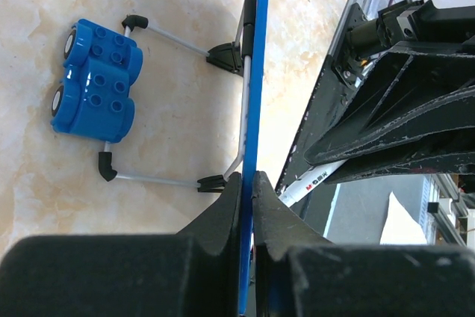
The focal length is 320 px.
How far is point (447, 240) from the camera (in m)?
0.839
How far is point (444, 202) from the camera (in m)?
0.880
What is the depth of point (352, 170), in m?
0.179
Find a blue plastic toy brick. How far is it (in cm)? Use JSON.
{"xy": [92, 103], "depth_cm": 23.8}
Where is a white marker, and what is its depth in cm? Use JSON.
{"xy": [319, 173], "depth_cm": 18.4}
